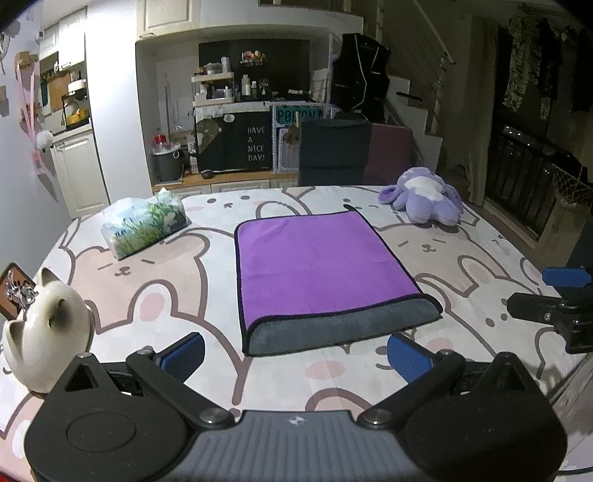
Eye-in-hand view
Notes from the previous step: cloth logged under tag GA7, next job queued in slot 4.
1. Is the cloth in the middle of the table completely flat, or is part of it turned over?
It is mostly spread flat, with its near edge turned over.
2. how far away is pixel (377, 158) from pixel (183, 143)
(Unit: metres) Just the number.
1.607
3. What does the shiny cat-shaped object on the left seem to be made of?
It looks like glazed ceramic.
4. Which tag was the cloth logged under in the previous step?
The cloth was logged under tag GA7.
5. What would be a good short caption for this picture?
Gripper facing a cloth on a table
